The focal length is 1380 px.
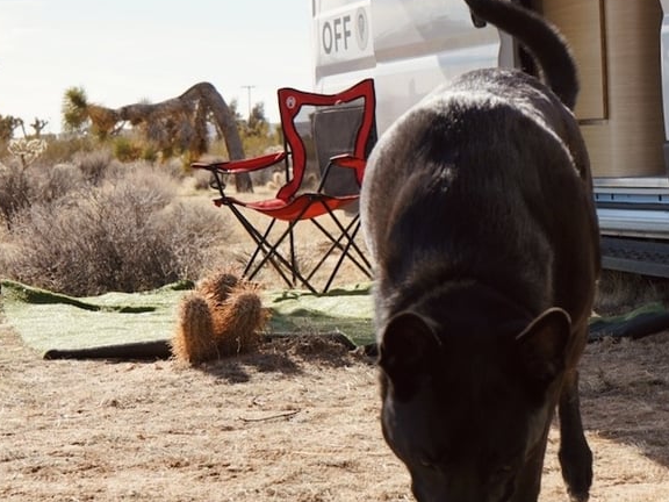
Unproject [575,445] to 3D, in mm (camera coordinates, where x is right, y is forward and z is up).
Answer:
(619, 3545, -499)

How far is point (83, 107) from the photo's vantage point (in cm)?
3381

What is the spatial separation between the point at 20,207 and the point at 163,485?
12.3 metres

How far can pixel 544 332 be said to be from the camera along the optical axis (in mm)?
2389

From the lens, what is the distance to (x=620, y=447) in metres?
4.28

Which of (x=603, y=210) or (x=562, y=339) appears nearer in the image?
(x=562, y=339)

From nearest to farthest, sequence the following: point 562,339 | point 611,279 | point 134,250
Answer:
1. point 562,339
2. point 611,279
3. point 134,250

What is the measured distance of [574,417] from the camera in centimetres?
355

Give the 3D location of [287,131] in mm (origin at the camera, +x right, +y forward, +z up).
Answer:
(-323, 9516, 820)

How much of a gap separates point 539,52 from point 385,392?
2185 millimetres

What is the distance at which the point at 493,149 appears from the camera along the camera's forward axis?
301cm

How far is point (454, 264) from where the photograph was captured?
2704 mm

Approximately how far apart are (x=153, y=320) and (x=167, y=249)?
8.37ft

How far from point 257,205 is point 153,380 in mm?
3118

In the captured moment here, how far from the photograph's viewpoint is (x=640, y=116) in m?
6.56

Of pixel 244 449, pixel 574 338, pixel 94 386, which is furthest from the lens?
pixel 94 386

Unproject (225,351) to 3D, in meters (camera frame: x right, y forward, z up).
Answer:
(-0.50, 6.43, -0.46)

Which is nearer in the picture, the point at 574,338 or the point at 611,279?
the point at 574,338

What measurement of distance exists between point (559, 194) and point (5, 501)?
1863 mm

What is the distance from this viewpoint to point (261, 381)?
5.87 m

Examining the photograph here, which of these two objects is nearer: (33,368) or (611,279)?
(33,368)

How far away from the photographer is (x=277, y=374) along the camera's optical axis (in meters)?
6.02

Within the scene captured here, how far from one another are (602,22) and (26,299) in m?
4.28
